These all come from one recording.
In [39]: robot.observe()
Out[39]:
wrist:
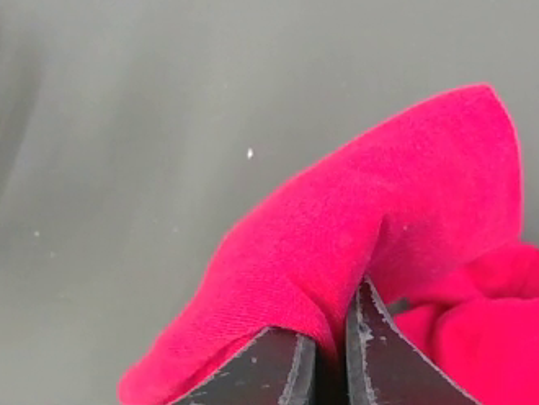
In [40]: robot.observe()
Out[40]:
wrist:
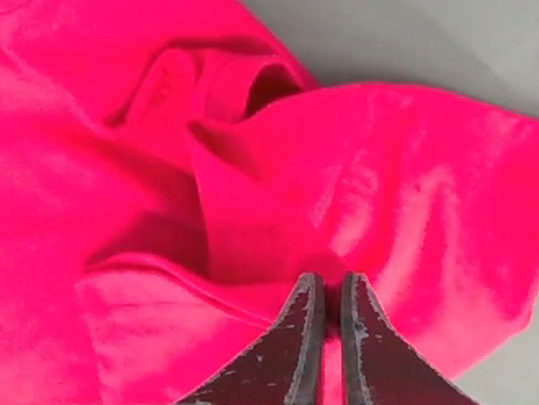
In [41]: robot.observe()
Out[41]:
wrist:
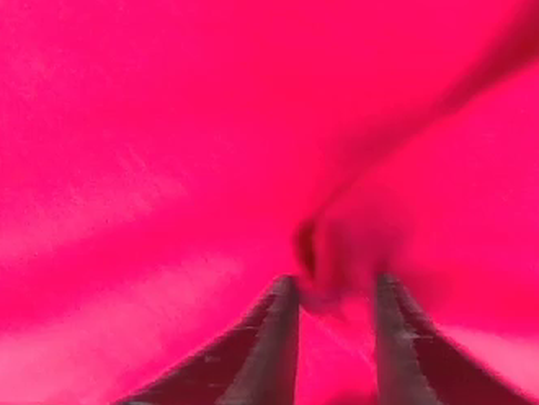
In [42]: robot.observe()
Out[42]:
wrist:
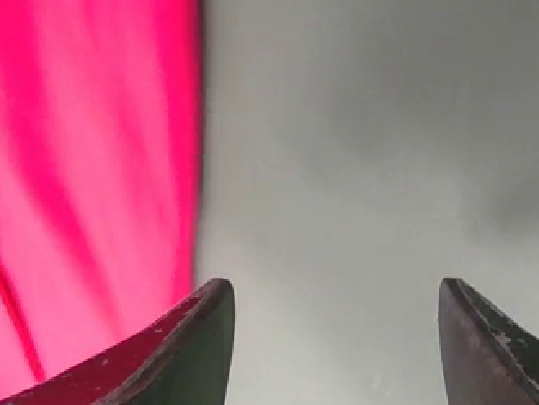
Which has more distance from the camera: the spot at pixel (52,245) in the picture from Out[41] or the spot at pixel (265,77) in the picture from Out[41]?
The spot at pixel (52,245) in the picture from Out[41]
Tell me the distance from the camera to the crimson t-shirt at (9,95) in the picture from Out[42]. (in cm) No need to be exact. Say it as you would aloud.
Twenty-two centimetres
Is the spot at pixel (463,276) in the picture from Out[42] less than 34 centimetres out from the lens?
Yes
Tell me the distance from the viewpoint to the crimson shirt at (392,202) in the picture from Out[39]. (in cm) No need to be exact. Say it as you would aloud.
Fourteen centimetres
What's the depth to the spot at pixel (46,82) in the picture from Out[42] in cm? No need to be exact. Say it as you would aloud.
Twenty-one centimetres
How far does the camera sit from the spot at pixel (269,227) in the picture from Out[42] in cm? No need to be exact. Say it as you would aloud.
Twenty centimetres
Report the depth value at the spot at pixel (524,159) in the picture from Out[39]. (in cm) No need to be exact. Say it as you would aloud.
Thirty-eight centimetres
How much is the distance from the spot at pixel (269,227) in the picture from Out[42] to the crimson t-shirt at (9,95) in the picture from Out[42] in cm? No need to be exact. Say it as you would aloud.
Ten centimetres
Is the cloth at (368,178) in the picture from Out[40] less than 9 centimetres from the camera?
No
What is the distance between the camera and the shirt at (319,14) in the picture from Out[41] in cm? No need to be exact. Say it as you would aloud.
Thirteen centimetres
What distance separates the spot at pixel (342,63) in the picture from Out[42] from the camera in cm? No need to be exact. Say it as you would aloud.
Fifteen centimetres
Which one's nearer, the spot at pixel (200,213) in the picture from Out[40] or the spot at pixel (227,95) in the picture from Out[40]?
The spot at pixel (227,95) in the picture from Out[40]
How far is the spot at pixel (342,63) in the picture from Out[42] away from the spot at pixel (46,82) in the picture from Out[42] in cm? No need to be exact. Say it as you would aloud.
Ten centimetres
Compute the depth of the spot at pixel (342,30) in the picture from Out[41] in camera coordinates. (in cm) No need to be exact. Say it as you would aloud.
Thirteen centimetres
